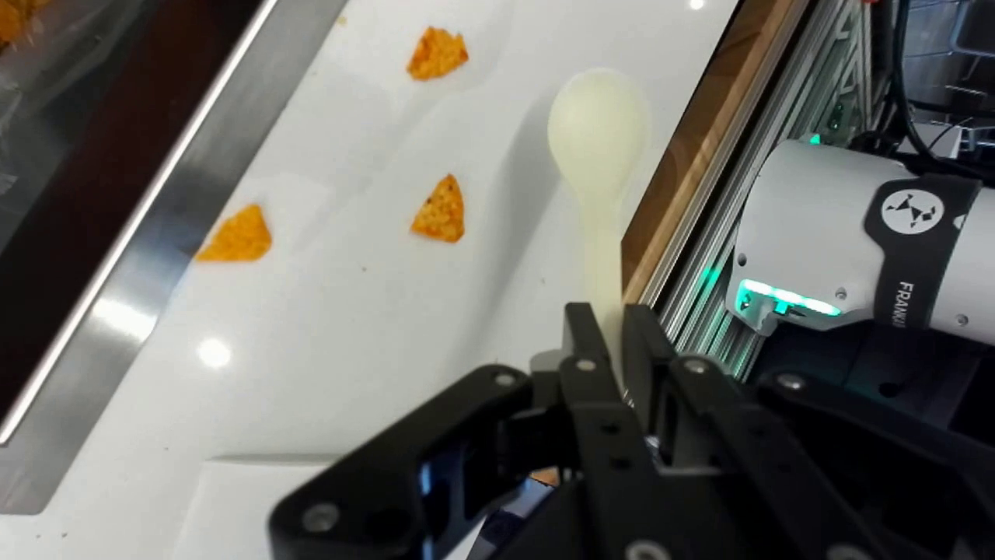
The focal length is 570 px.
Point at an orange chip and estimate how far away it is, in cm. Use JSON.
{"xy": [437, 224], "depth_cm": 21.7}
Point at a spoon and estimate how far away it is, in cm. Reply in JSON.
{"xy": [599, 113], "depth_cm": 20.4}
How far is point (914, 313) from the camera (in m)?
0.422
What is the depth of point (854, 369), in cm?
57.5
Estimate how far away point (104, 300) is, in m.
0.142
